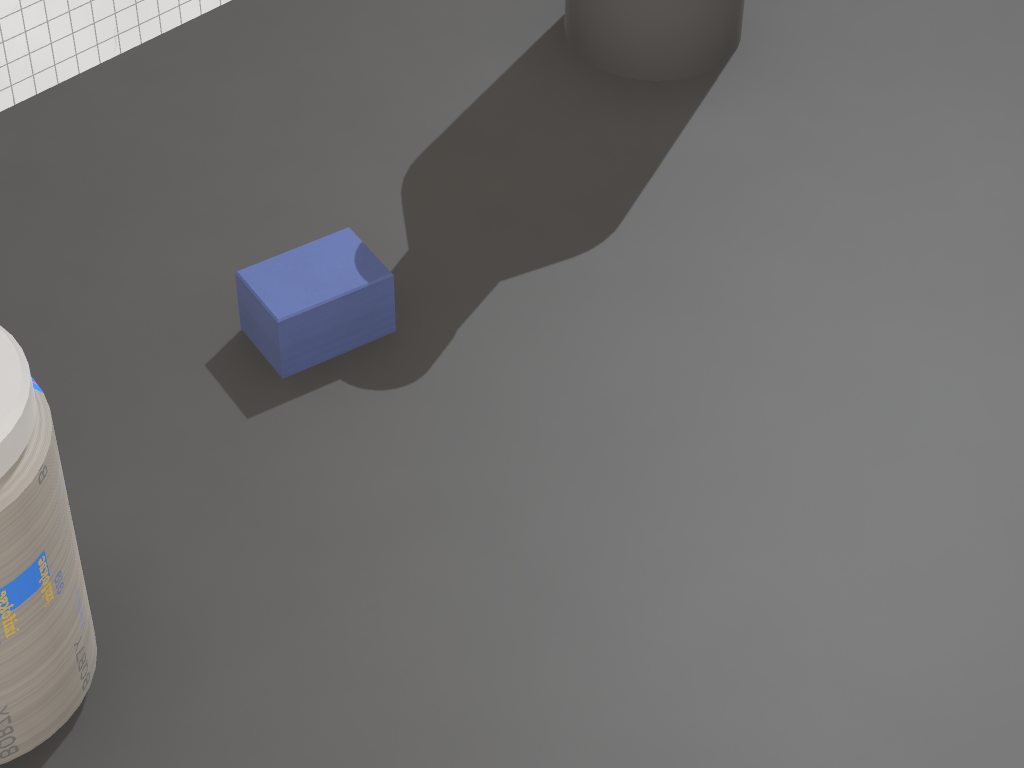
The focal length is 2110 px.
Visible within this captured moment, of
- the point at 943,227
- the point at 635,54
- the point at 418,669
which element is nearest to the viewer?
the point at 418,669

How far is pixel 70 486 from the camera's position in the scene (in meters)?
0.708

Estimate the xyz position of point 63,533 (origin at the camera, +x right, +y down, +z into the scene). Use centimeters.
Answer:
(-12.7, 4.2, 59.8)

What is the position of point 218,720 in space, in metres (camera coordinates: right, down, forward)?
(-0.089, 0.102, 0.639)

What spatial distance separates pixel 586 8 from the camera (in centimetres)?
87.1

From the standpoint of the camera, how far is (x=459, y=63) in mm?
886

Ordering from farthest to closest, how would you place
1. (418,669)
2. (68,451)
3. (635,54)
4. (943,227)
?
(635,54) → (943,227) → (68,451) → (418,669)

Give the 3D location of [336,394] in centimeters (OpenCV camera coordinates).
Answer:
(-6.2, 0.4, 74.1)

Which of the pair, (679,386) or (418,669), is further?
(679,386)

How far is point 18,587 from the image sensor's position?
580 millimetres

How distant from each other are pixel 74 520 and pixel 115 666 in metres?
0.065

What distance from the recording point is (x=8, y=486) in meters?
0.562

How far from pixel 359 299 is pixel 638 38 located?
0.644 ft

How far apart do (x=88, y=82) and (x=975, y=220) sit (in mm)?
365

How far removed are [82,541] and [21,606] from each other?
4.15 inches

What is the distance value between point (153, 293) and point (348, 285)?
84mm

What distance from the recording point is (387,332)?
76.2 centimetres

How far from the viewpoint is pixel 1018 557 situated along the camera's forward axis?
689mm

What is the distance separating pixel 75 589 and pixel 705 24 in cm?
38.5

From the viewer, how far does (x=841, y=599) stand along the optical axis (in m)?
0.676

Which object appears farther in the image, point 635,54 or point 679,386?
point 635,54

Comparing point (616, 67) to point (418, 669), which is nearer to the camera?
point (418, 669)

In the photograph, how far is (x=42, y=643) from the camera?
602mm
